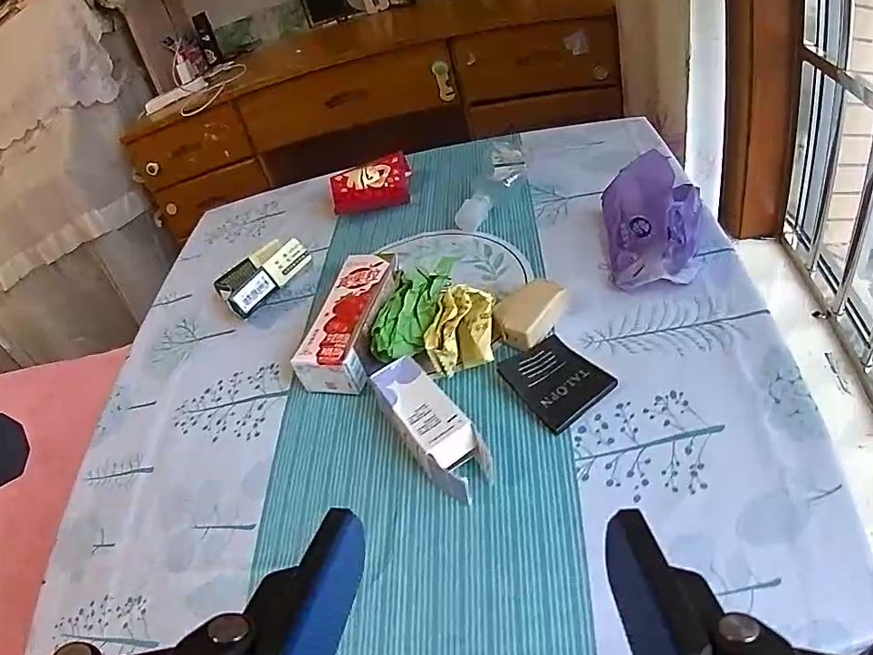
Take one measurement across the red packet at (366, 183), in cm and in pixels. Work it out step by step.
Actual size: about 9.5 cm
Opposite edges: (331, 190), (411, 176)
Size in pixels = sqrt((411 - 331)^2 + (190 - 176)^2) = 81 px
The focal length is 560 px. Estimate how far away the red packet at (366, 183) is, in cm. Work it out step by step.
Distance = focal length * actual size / size in pixels = 560 * 9.5 / 81 = 65.7 cm
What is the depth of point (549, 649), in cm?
28.6
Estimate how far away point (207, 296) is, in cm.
58.9
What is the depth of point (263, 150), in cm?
114.3
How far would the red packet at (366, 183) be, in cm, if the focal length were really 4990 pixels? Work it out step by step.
Distance = focal length * actual size / size in pixels = 4990 * 9.5 / 81 = 585.2 cm
